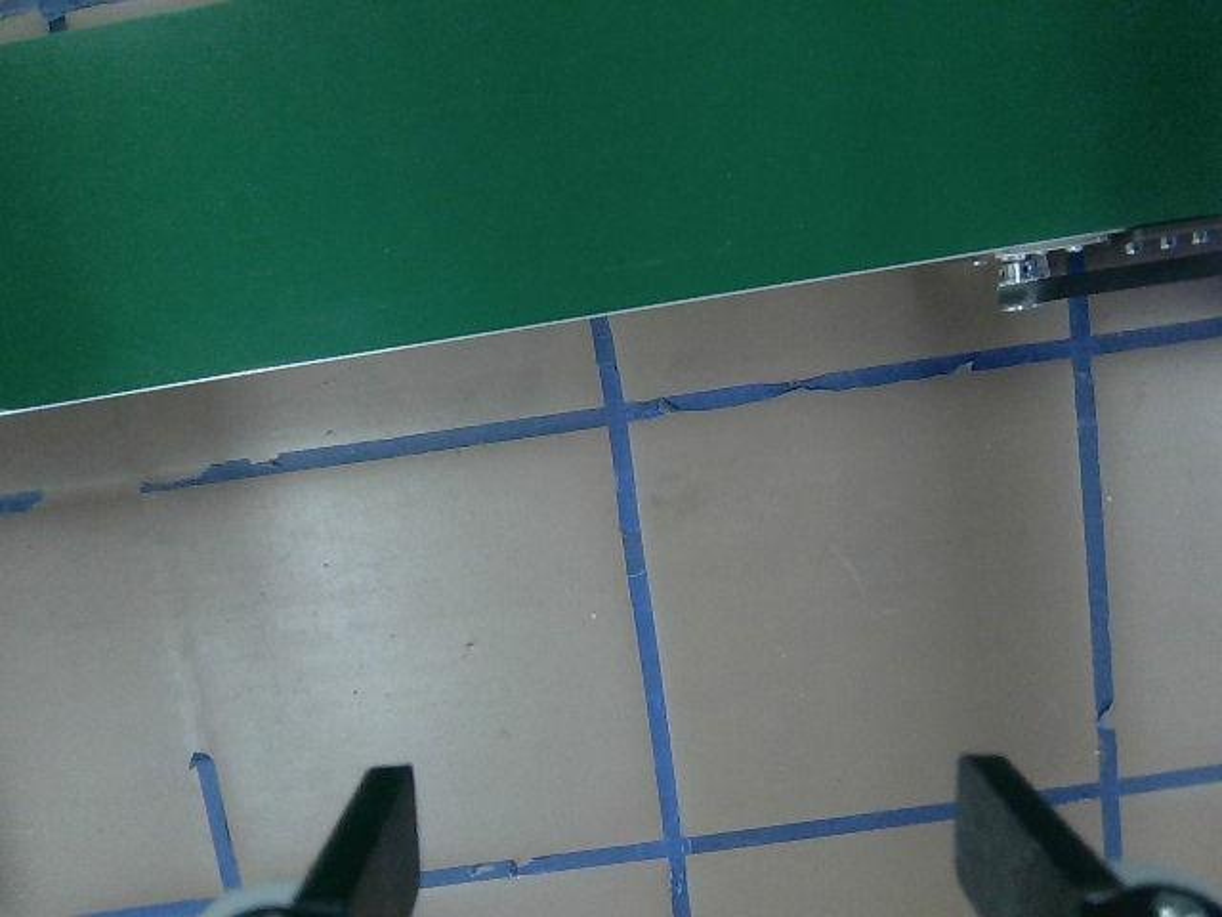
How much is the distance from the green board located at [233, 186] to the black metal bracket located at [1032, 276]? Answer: I get 34cm.
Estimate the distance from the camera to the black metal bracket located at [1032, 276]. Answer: That's 39cm.
